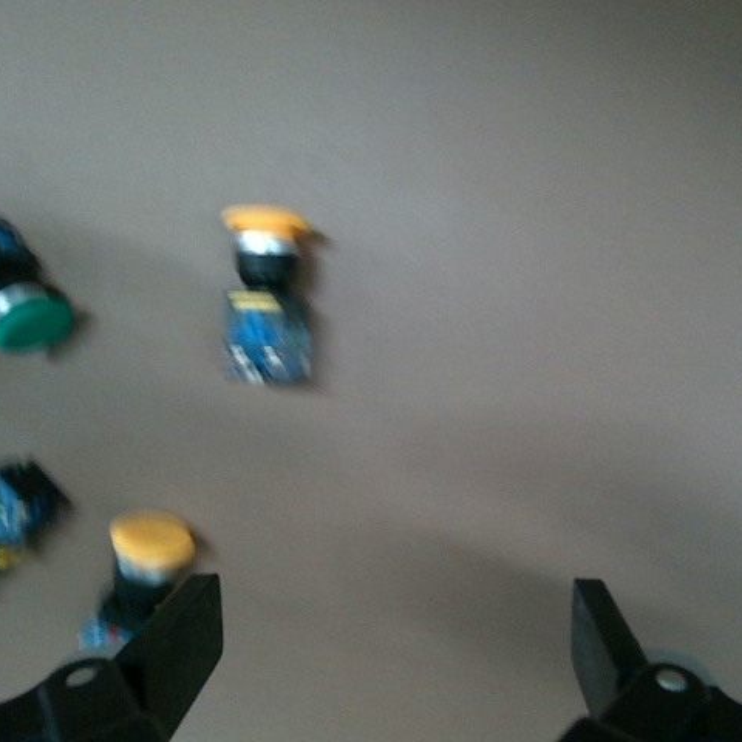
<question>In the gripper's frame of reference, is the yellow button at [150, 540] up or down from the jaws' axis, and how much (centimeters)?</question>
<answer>4.0 centimeters down</answer>
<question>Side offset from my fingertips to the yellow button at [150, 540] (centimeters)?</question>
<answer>13.5 centimeters left</answer>
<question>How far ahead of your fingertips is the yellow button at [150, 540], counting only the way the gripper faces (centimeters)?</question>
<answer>13.3 centimeters</answer>
